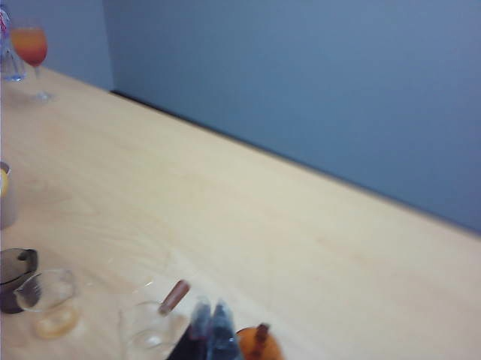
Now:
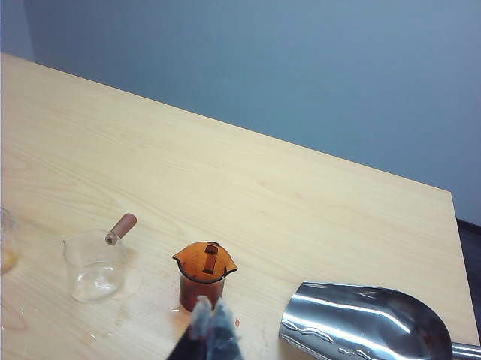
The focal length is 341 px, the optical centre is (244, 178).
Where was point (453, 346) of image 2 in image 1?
out of view
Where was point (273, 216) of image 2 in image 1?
[330, 283]
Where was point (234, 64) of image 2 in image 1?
[297, 81]
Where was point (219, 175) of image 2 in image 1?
[275, 227]
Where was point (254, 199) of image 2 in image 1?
[310, 261]
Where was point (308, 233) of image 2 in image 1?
[368, 309]
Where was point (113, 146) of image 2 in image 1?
[173, 189]
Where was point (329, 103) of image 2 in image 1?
[398, 123]
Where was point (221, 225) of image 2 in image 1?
[274, 291]
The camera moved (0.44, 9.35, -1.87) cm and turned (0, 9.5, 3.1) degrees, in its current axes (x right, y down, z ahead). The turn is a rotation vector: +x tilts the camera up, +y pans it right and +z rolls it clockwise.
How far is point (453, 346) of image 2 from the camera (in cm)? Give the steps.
In image 1: out of view, so can't triangulate
Depth by eye ≈ 34.2 cm
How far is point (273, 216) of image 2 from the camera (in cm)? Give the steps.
In image 1: (330, 283)
Lens distortion: small
Corrected for the turn = (330, 283) rotated by (0, -9.5, -3.1) degrees = (277, 277)
Parallax in y = 277 − 216 = 61 px
Pixels from centre = 277 − 178 = 99 px
Depth = (focal length × move down − pixels from centre × move ahead) / parallax = (341 × 9.35 − 99 × (-1.87)) / 61 = (3188.35 − (-185.13)) / 61 = 3373.48 / 61 = 55.3 cm
